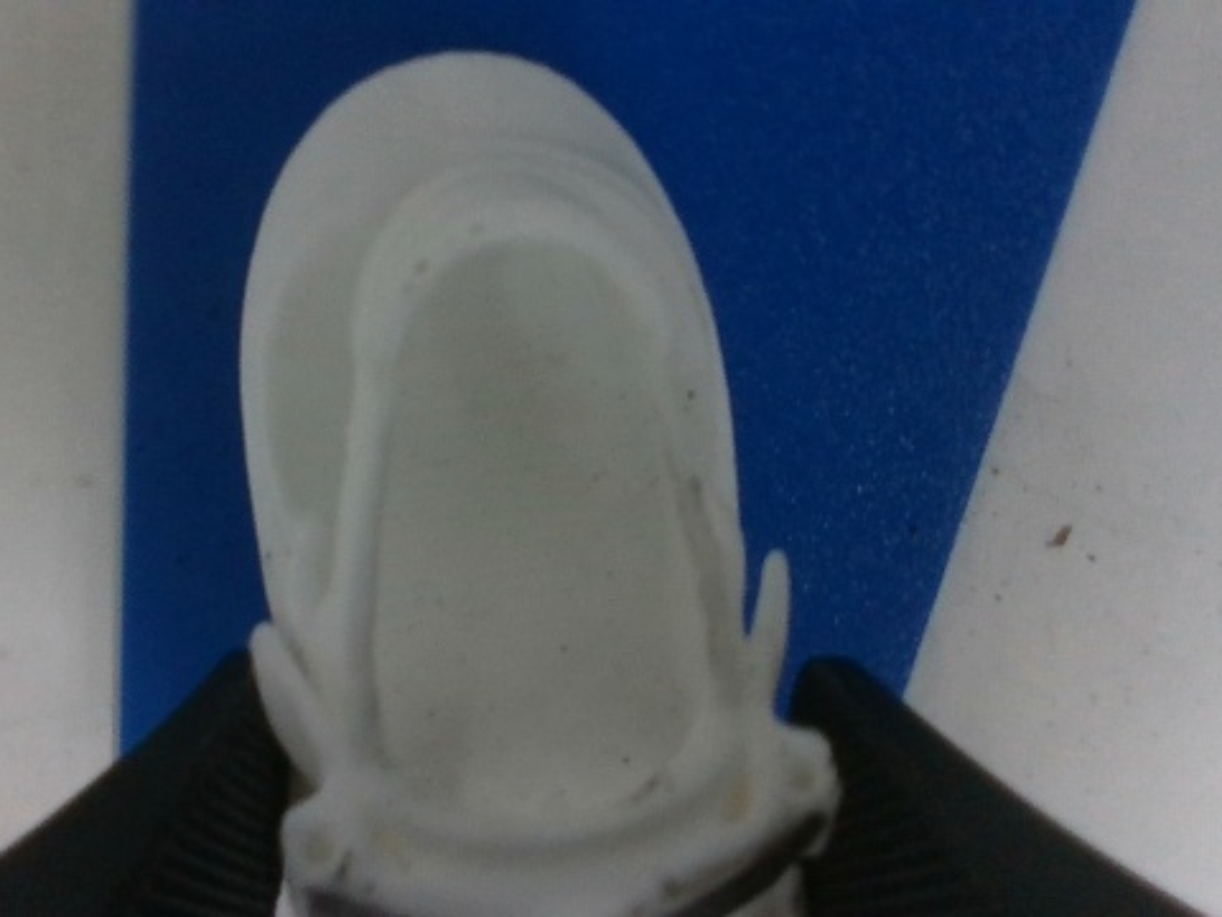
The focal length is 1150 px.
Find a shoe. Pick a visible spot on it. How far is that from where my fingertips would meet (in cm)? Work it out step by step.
Where the fingertips would meet: at (530, 763), depth ≈ 11.9 cm
Shoe: at (520, 676), depth ≈ 11.2 cm
Forward = object depth − fingertip depth = 11.2 − 11.9 = -0.7 cm
Right of the fingertips ≈ -0.1 cm
Down from the fingertips ≈ -1.0 cm
Distance = √(forward² + right² + down²) = √((-0.7)² + (-0.1)² + (-1.0)²) = 1.2 cm
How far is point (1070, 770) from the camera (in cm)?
17.2
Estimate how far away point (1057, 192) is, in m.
0.141
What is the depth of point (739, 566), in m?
0.171
